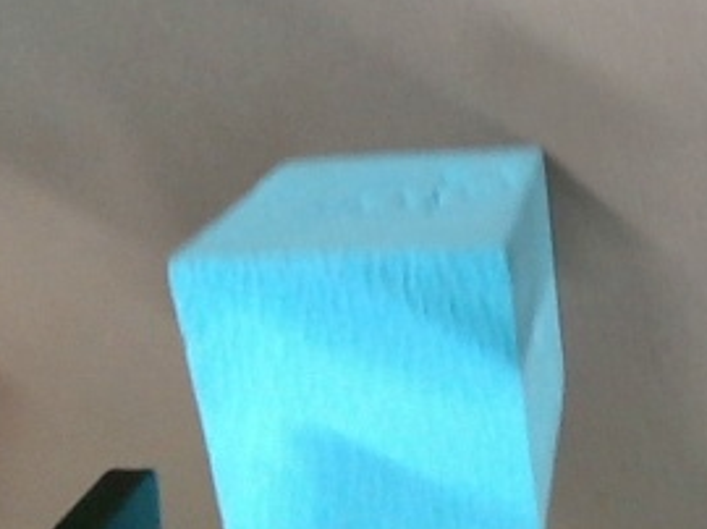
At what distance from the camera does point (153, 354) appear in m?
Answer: 0.265
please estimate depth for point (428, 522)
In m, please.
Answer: 0.186
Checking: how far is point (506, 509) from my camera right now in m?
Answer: 0.180
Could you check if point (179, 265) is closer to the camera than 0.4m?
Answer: Yes
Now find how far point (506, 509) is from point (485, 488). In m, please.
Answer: 0.005
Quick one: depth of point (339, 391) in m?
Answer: 0.180
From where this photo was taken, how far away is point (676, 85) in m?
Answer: 0.204
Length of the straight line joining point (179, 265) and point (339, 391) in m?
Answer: 0.034
